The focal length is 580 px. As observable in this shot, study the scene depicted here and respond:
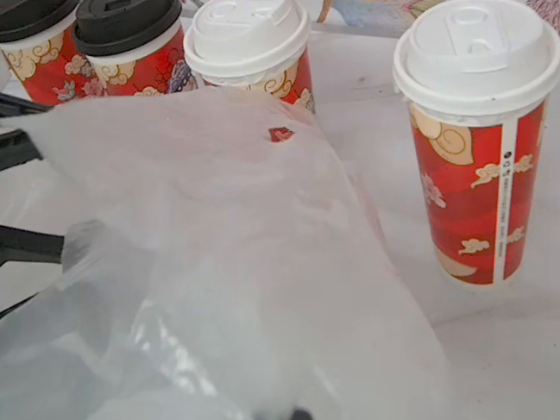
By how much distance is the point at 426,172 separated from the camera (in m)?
0.356

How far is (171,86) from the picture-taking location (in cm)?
45.6

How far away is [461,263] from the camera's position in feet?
1.317

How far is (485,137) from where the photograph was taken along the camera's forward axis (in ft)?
1.002

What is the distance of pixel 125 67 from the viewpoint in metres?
0.433

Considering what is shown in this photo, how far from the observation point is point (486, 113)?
28.9 centimetres

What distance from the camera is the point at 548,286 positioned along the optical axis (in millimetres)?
406
